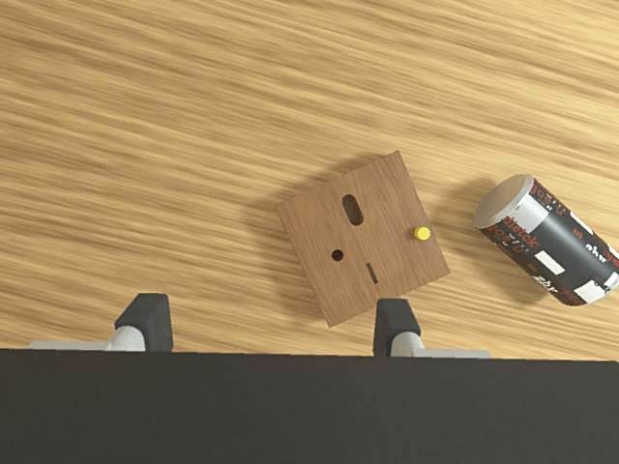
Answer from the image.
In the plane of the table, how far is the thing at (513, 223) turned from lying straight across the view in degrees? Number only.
40
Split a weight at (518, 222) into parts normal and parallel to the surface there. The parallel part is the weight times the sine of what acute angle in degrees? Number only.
26
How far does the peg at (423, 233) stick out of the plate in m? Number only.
0.01
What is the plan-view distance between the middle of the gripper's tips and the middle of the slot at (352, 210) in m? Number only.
0.07
